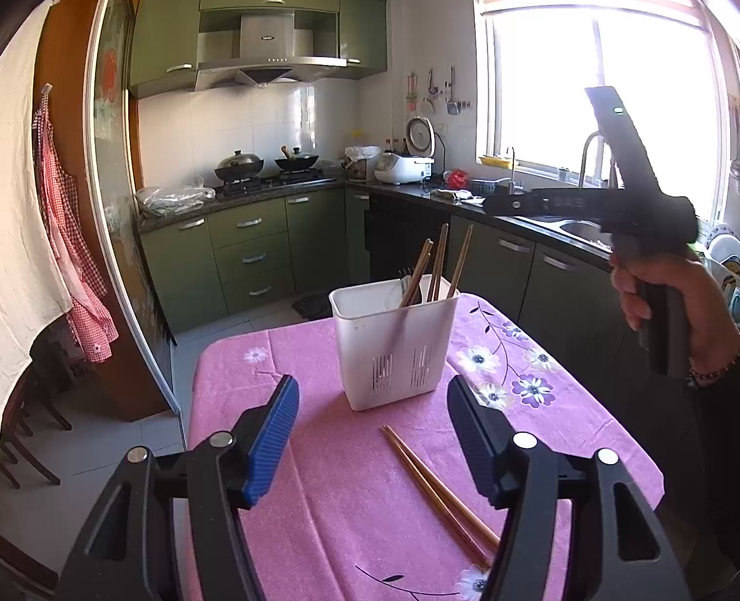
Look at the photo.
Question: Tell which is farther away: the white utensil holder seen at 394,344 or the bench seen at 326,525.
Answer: The white utensil holder.

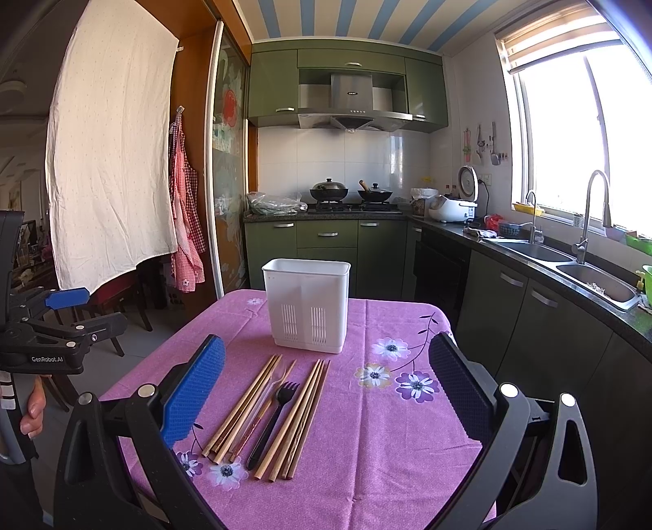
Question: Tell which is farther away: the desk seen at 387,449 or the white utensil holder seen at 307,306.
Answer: The white utensil holder.

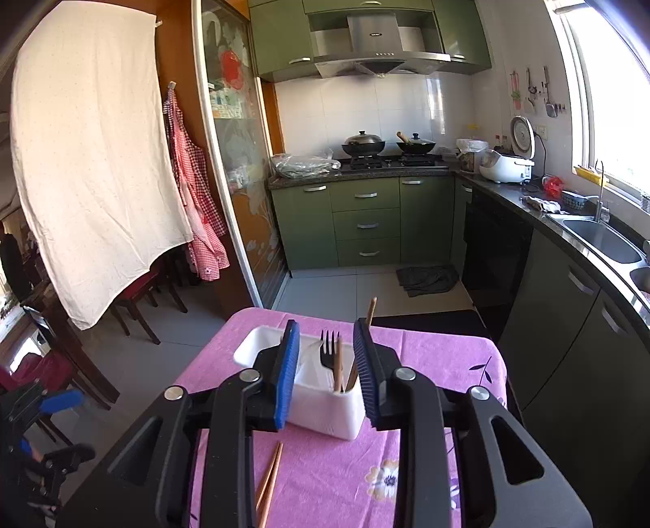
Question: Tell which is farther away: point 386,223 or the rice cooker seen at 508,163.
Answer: Point 386,223.

